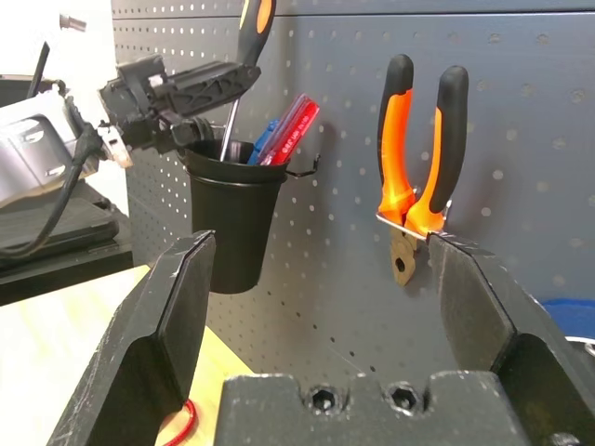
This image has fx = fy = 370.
Operator: Estimate the camera's range to the pliers at [395, 149].
Robot: 230 mm
Operator: Give the depth of the spot at pixel [65, 325] relative to the camera.
Robot: 526 mm
Operator: please estimate depth for the spot at pixel [246, 287]
Robot: 324 mm
Operator: Does the spot at pixel [257, 87] sit beyond the 520 mm mark from the camera? True or false?
Robot: false
Operator: Guess how far the spot at pixel [473, 23] is from the lens.
Robot: 218 mm
